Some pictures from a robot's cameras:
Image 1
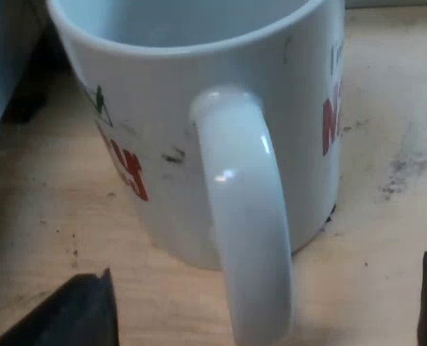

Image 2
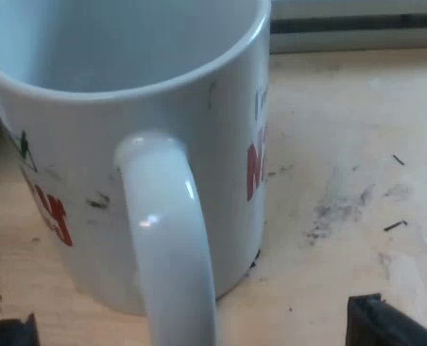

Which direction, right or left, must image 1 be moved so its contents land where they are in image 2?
left
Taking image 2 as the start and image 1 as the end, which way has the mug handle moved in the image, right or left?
right
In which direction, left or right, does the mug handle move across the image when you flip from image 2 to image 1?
right
